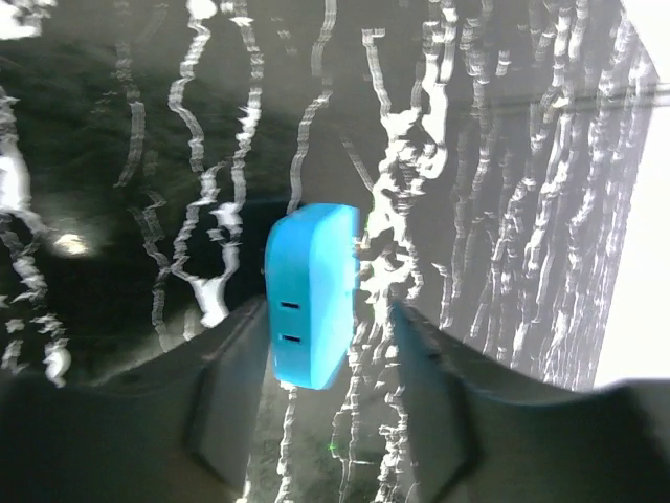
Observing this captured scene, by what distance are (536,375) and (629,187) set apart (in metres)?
0.349

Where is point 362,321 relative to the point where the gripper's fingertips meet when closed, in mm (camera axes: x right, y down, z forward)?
(16, 16, 70)

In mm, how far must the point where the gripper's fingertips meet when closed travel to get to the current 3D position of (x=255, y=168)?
61

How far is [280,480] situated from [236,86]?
17.9 centimetres

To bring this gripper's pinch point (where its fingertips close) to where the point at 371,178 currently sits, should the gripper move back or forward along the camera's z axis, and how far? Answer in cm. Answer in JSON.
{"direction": "forward", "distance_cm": 5.4}

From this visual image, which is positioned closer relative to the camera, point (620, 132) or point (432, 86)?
point (432, 86)

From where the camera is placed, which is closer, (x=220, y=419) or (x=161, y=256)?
(x=220, y=419)

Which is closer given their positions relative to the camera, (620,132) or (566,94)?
(566,94)

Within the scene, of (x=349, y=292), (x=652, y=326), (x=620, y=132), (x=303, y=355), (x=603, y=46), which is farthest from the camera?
(x=652, y=326)

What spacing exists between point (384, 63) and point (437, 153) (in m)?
0.065

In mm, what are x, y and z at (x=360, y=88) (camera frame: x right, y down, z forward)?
(11, -77, 187)

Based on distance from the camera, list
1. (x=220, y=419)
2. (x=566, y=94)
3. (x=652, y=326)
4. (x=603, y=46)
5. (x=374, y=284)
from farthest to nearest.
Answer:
(x=652, y=326)
(x=603, y=46)
(x=566, y=94)
(x=374, y=284)
(x=220, y=419)

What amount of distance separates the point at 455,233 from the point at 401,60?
117 mm

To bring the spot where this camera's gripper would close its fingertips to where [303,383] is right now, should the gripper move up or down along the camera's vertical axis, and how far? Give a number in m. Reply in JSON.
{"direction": "down", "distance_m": 0.028}

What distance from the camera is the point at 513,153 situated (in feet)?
1.010

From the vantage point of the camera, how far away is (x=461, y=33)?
233 mm

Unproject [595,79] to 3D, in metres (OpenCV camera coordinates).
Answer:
(0.260, -0.177, 0.406)

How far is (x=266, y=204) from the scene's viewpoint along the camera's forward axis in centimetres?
16.4

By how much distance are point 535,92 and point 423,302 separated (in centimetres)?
19.5

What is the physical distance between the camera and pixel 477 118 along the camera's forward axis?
264 mm

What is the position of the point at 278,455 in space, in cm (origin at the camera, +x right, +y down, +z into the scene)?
(-2.8, 9.6, 19.5)

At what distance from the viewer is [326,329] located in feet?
0.508

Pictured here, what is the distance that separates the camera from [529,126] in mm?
318

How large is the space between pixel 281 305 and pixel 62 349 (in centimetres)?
6.8

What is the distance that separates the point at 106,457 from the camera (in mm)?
47

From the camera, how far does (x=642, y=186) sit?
648 mm

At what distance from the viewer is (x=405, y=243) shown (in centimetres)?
23.3
